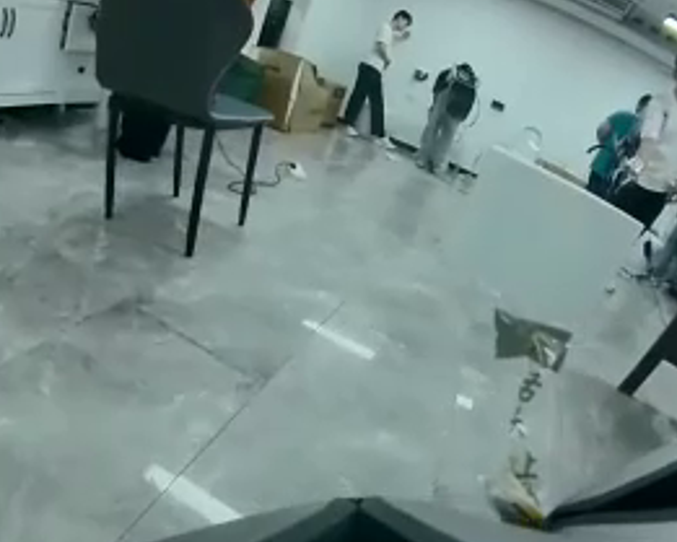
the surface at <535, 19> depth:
3829 mm
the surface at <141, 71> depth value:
863 mm
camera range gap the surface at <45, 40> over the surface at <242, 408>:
717 mm
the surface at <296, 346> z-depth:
916 mm
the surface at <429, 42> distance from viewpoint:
4350 mm
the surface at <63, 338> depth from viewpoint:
686 mm
